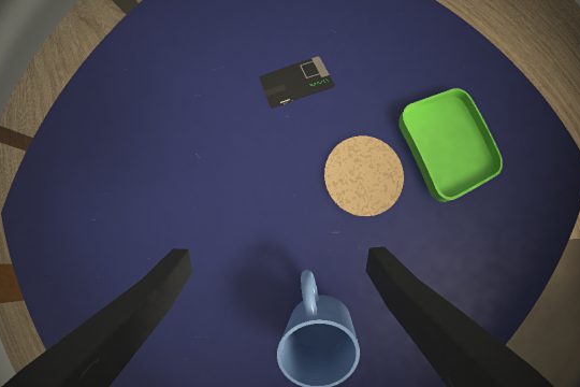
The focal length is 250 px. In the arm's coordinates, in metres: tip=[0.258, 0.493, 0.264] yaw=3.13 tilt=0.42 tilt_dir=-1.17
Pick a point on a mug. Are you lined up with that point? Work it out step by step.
Mug: at (318, 343)
Spot straight below the gripper: (307, 242)
Error right in the image ≈ 0.014 m
Error up in the image ≈ -0.117 m
Image right, in the arm's axes = (cos(yaw), sin(yaw)) = (cos(3.13), sin(3.13)) = (-1.000, 0.012)
Image up, in the arm's axes = (-sin(yaw), cos(yaw)) = (-0.012, -1.000)
Move = error right * image right + error up * image up = 0.014 * (-1.000, 0.012) + (-0.117) * (-0.012, -1.000) = (-0.013, 0.117) m
New position = tip + move = (0.258, 0.493) + (-0.013, 0.117) = (0.245, 0.610) m
Distance to move = sqrt((-0.013)^2 + 0.117^2) = 0.118 m
Lined up (within 0.02 m)? 0.118 >= 0.02, so no
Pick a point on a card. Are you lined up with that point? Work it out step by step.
Card: at (295, 82)
Spot straight below the gripper: (307, 242)
Error right in the image ≈ -0.006 m
Error up in the image ≈ 0.196 m
Image right, in the arm's axes = (cos(yaw), sin(yaw)) = (cos(3.13), sin(3.13)) = (-1.000, 0.012)
Image up, in the arm's axes = (-sin(yaw), cos(yaw)) = (-0.012, -1.000)
Move = error right * image right + error up * image up = -0.006 * (-1.000, 0.012) + 0.196 * (-0.012, -1.000) = (0.004, -0.196) m
New position = tip + move = (0.258, 0.493) + (0.004, -0.196) = (0.262, 0.297) m
Distance to move = sqrt(0.004^2 + (-0.196)^2) = 0.196 m
Lined up (within 0.02 m)? 0.196 >= 0.02, so no
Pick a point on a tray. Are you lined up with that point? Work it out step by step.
Tray: at (450, 143)
Spot straight below the gripper: (307, 242)
Error right in the image ≈ 0.182 m
Error up in the image ≈ 0.106 m
Image right, in the arm's axes = (cos(yaw), sin(yaw)) = (cos(3.13), sin(3.13)) = (-1.000, 0.012)
Image up, in the arm's axes = (-sin(yaw), cos(yaw)) = (-0.012, -1.000)
Move = error right * image right + error up * image up = 0.182 * (-1.000, 0.012) + 0.106 * (-0.012, -1.000) = (-0.183, -0.104) m
New position = tip + move = (0.258, 0.493) + (-0.183, -0.104) = (0.075, 0.389) m
Distance to move = sqrt((-0.183)^2 + (-0.104)^2) = 0.210 m
Lined up (within 0.02 m)? 0.210 >= 0.02, so no
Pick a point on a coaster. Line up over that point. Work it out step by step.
Coaster: at (363, 175)
Spot straight below the gripper: (307, 242)
Error right in the image ≈ 0.064 m
Error up in the image ≈ 0.070 m
Image right, in the arm's axes = (cos(yaw), sin(yaw)) = (cos(3.13), sin(3.13)) = (-1.000, 0.012)
Image up, in the arm's axes = (-sin(yaw), cos(yaw)) = (-0.012, -1.000)
Move = error right * image right + error up * image up = 0.064 * (-1.000, 0.012) + 0.070 * (-0.012, -1.000) = (-0.065, -0.069) m
New position = tip + move = (0.258, 0.493) + (-0.065, -0.069) = (0.193, 0.424) m
Distance to move = sqrt((-0.065)^2 + (-0.069)^2) = 0.095 m
Lined up already (within 0.02 m)? 0.095 >= 0.02, so no
